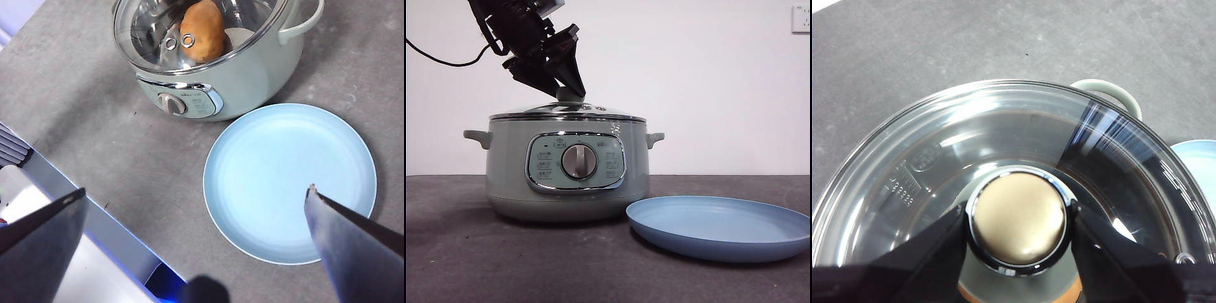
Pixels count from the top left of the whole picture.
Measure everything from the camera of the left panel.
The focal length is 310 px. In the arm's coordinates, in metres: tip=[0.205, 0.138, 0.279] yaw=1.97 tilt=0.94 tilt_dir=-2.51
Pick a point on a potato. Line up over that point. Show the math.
Potato: at (202, 31)
Going straight down, the gripper lands at: (266, 276)
Offset right in the picture ≈ -0.042 m
Offset up in the picture ≈ 0.287 m
Picture right, in the arm's axes = (cos(yaw), sin(yaw)) = (cos(1.97), sin(1.97)) = (-0.389, 0.921)
Picture up, in the arm's axes = (-sin(yaw), cos(yaw)) = (-0.921, -0.389)
Move = offset right × picture right + offset up × picture up = -0.042 × (-0.389, 0.921) + 0.287 × (-0.921, -0.389) = (-0.248, -0.150) m
New position = tip + move = (0.205, 0.138) + (-0.248, -0.150) = (-0.043, -0.012) m
Length of the move = √((-0.248)² + (-0.150)²) = 0.290 m
Already lined up (within 0.02 m)? 0.290 ≥ 0.02, so no
